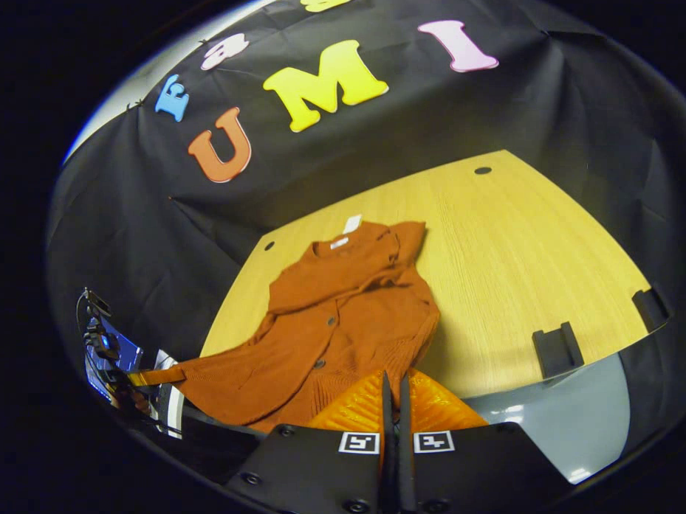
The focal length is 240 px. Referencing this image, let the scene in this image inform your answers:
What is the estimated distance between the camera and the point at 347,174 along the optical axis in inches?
32.40

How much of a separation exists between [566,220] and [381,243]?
1.419 feet

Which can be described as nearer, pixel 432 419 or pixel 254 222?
pixel 432 419

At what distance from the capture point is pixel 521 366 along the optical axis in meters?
0.21

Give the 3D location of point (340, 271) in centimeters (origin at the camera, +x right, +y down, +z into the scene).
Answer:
(-0.6, 3.6, 53.9)

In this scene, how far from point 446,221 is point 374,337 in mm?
351

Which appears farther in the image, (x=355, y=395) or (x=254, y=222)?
(x=254, y=222)

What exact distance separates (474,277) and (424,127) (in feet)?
1.96

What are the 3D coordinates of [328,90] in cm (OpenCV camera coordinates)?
(-8.8, -60.9, 58.7)

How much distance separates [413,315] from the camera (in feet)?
1.22

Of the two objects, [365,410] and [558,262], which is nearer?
[365,410]

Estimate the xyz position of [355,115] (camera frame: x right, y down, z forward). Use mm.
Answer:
(11, -520, 642)

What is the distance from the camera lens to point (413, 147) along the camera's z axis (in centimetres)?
70.2

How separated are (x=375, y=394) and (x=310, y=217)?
2.959ft

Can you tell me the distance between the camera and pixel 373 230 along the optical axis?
614 millimetres

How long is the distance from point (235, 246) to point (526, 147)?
52.05 inches

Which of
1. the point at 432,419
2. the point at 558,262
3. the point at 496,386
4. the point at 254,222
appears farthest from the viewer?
the point at 254,222

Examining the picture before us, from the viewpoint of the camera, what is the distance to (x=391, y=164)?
76.6 cm

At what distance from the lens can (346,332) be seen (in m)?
0.42

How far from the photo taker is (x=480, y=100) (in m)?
0.44

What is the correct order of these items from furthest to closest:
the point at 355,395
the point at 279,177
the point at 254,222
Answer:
1. the point at 254,222
2. the point at 279,177
3. the point at 355,395

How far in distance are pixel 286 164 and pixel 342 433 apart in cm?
91.3

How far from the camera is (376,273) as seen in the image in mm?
452
